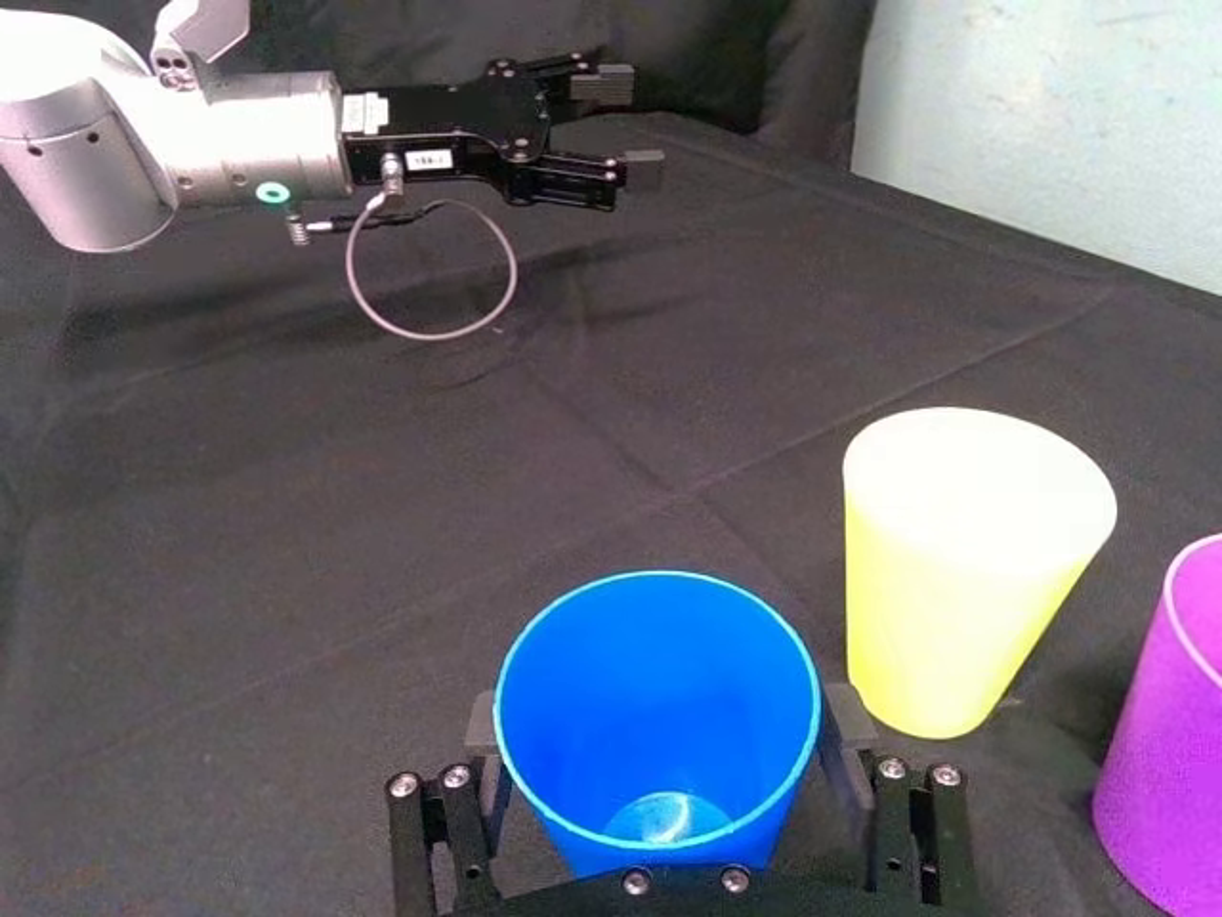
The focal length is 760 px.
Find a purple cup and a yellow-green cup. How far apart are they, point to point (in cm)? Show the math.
Purple cup: at (1159, 782), depth: about 16.3 cm
Yellow-green cup: at (957, 629), depth: about 18.2 cm
Offset in the image plane: about 4.6 cm
Depth offset = 18.2 - 16.3 = 1.9 cm
Total distance = sqrt(offset in the image plane^2 + depth offset^2) = sqrt(4.6^2 + 1.9^2) = 5.0 cm
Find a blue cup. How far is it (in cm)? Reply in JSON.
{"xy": [659, 707], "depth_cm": 18.7}
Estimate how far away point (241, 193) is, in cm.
34.6
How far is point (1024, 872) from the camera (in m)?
0.192
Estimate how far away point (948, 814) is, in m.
0.143
